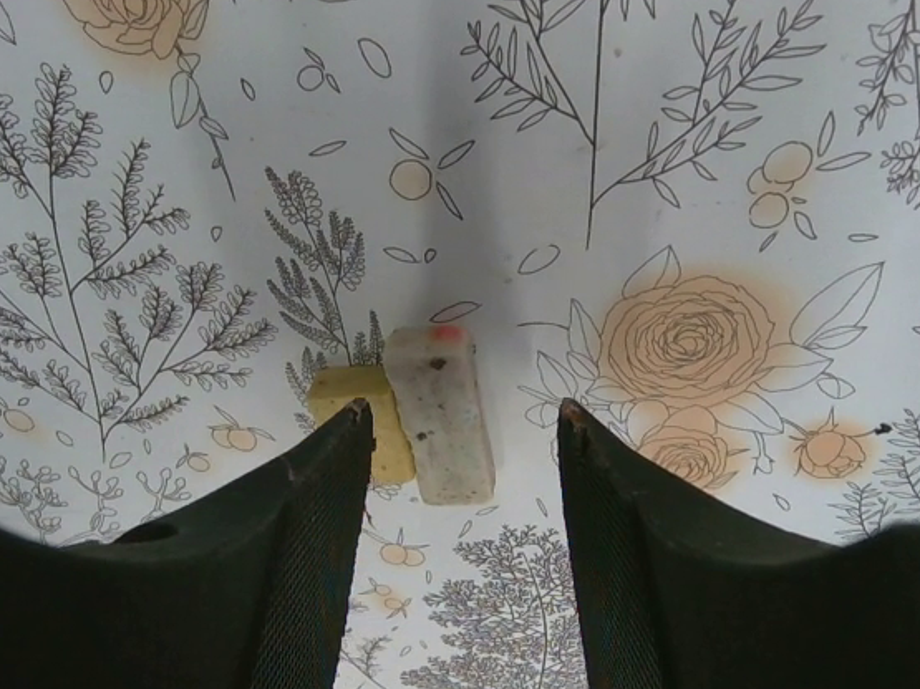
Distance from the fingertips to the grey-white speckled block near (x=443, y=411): 1.4 cm.
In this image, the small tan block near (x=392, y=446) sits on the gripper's left.
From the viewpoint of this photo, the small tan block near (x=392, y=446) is 17.0 cm away.
